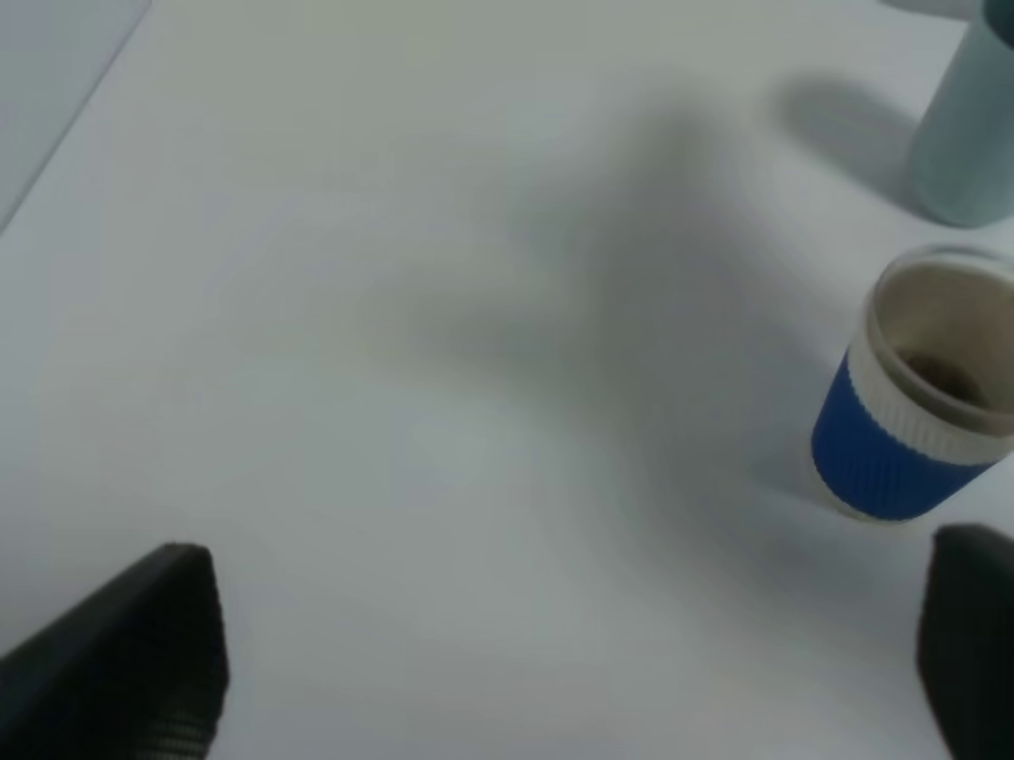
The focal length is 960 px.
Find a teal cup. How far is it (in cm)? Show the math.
Location: (962, 149)
Endpoints: (961, 45), (961, 225)
Apparent size = 225 − 45 = 180 px
Real size ≈ 9.9 cm
Distance = focal length × real size / apparent size = 960 × 9.9 / 180 = 52.8 cm
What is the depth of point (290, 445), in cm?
45.5
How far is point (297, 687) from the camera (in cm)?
38.9
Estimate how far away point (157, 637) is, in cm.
10.9
